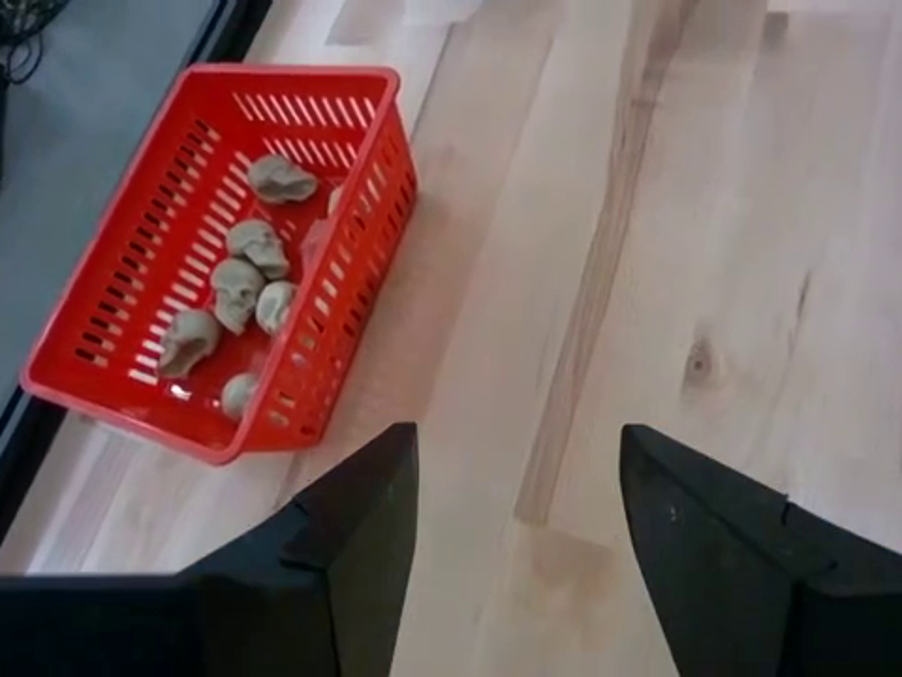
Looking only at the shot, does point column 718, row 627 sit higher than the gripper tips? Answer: No
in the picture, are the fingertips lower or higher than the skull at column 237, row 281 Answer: Lower
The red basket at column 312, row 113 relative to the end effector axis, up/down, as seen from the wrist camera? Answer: Up 2.3 inches
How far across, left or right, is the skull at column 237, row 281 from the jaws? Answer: Left 4.3 inches
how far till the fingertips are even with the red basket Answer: 7.0 inches
